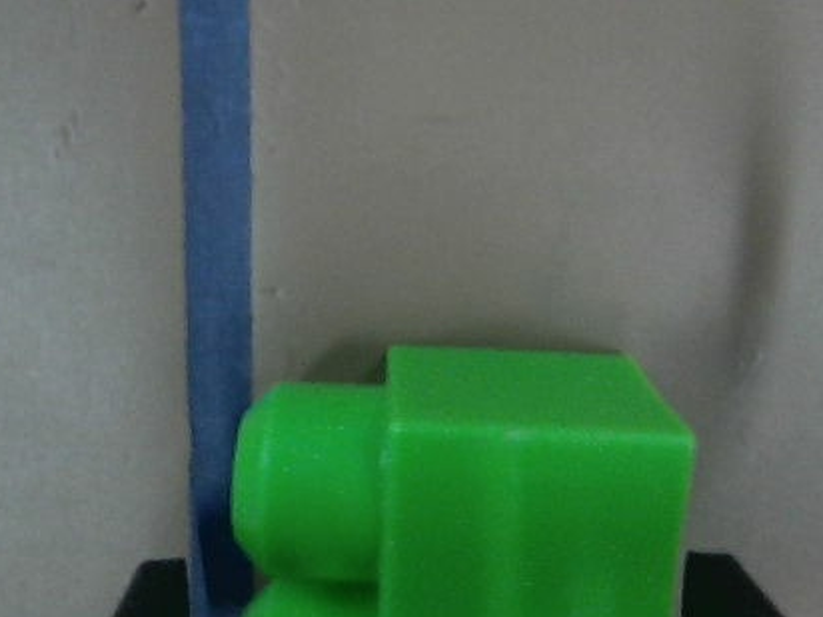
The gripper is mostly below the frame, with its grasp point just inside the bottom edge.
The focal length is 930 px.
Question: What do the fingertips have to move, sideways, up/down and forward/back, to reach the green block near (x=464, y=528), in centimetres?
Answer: 0.1 to the right; 2.8 up; 4.2 back

